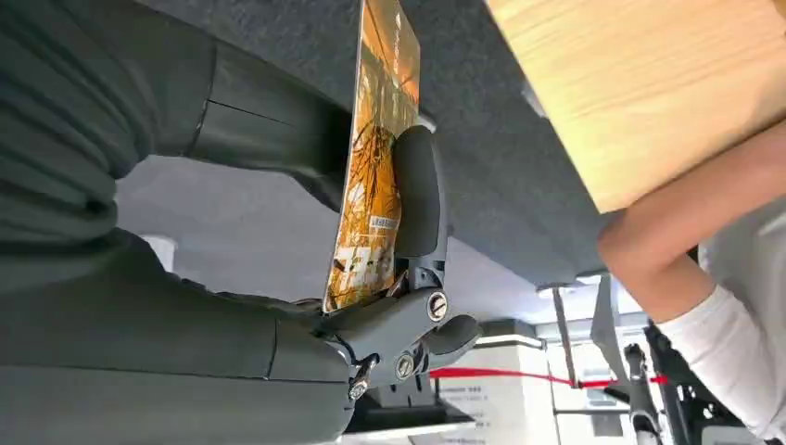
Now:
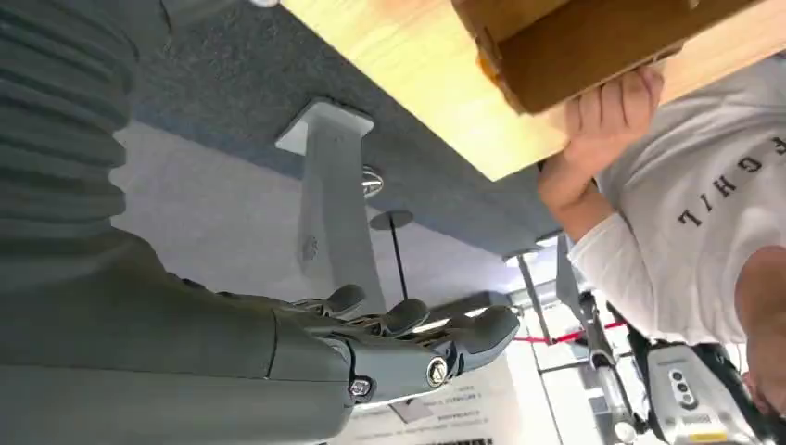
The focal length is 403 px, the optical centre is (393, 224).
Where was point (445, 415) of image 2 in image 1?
[450, 439]
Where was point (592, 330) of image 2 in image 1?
[637, 388]
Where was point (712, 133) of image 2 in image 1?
out of view
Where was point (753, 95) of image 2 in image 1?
out of view
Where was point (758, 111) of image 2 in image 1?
out of view
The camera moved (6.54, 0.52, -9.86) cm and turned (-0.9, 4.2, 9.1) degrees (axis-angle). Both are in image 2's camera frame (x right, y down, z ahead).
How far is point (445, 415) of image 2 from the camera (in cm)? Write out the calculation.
Same point in image 1: (450, 439)
Lens distortion: small
Without the rotation = (450, 439) rotated by (0.9, -4.2, -9.1) degrees = (452, 420)
Shift in x = 452 - 445 = 7 px, too small to triangulate
Depth ≈ 510.4 cm
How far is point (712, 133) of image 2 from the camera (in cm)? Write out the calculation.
Same point in image 1: out of view, so can't triangulate
Depth ≈ 69.8 cm
